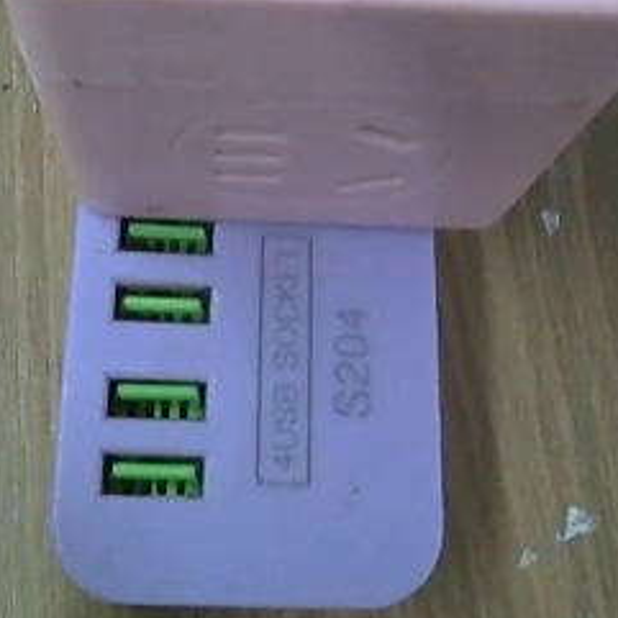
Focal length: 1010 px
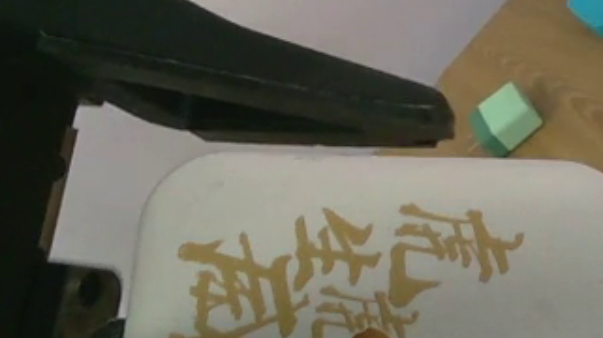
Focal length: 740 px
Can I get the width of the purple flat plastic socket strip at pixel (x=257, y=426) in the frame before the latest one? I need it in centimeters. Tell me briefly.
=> Around 4.8 cm, I'd say.
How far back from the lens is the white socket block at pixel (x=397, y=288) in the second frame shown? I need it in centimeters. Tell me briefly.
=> Roughly 7.6 cm.
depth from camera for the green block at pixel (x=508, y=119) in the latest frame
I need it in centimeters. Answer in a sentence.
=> I'd say 53.0 cm.
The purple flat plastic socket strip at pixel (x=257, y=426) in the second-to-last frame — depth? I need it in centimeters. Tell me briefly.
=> 12.6 cm.
